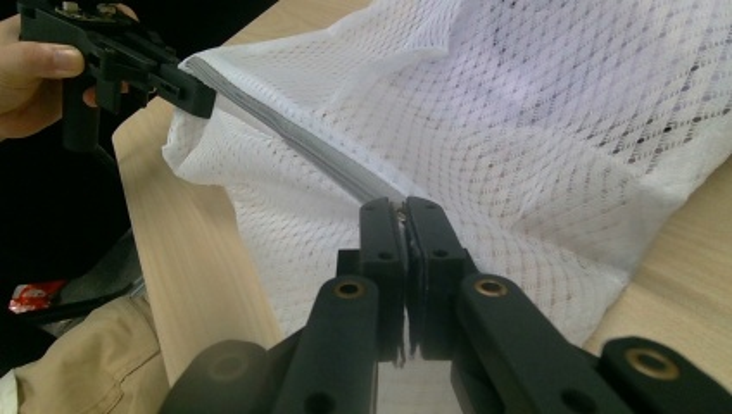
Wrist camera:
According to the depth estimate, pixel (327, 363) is 5.3 cm from the camera.
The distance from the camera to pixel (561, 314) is 12.7 cm.
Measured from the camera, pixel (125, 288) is 131.9 cm away.
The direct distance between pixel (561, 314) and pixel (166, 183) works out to 33.0 cm.
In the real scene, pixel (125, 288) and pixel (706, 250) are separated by 155.7 cm, point to point.
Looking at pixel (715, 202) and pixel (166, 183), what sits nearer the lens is pixel (715, 202).
